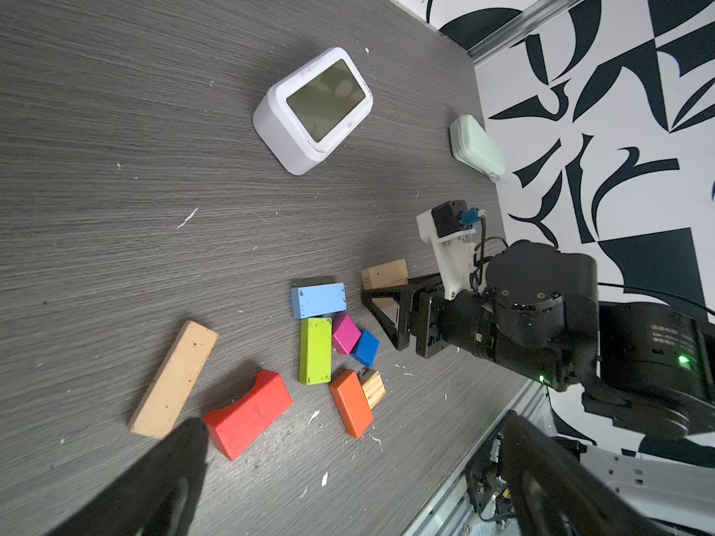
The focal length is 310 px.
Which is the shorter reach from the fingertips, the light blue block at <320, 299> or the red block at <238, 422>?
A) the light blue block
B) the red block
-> B
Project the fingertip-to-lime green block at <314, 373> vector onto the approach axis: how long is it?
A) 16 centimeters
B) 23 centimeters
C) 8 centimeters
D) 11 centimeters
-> A
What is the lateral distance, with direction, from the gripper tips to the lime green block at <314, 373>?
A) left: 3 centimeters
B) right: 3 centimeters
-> A
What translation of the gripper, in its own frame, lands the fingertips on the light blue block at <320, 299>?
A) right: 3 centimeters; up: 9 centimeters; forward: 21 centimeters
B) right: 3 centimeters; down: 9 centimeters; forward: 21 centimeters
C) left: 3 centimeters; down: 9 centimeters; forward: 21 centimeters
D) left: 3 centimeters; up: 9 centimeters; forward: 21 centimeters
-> C
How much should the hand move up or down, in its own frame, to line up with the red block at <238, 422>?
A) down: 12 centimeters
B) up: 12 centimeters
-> A
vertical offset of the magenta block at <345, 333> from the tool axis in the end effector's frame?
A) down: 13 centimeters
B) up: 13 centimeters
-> A
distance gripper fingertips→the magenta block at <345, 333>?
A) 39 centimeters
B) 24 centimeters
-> B
